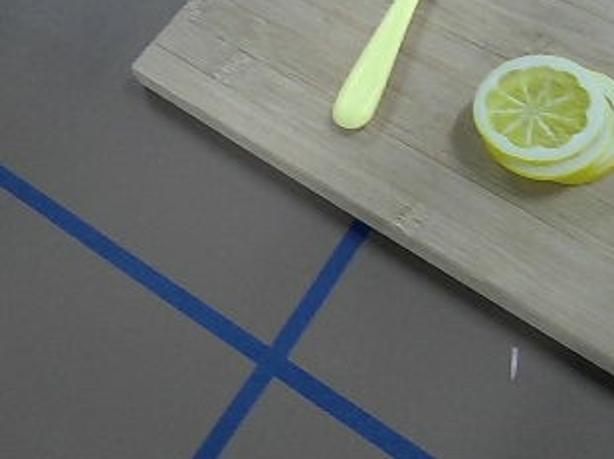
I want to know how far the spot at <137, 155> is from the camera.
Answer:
503 millimetres.
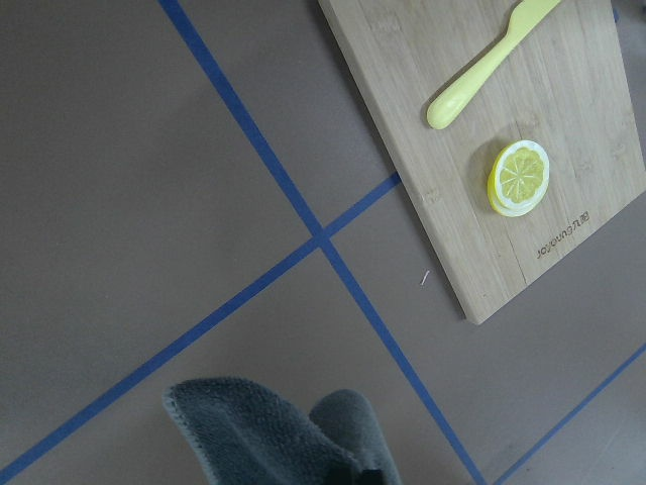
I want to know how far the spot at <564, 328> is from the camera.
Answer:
518 millimetres.
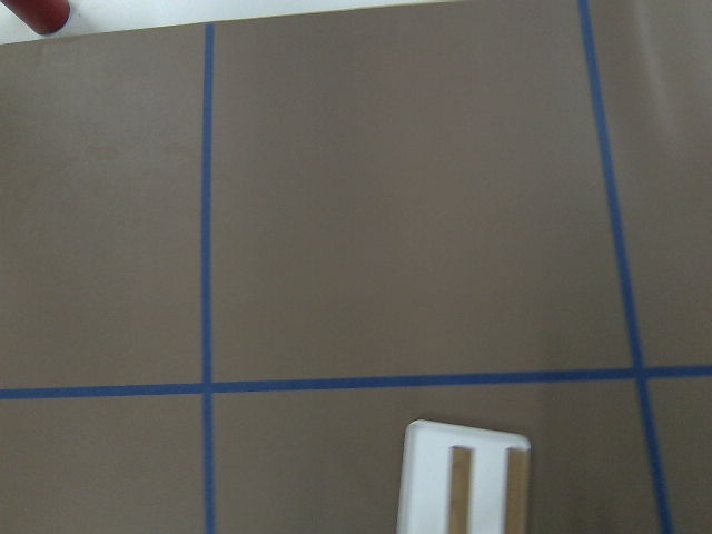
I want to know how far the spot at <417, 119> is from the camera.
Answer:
528 millimetres.
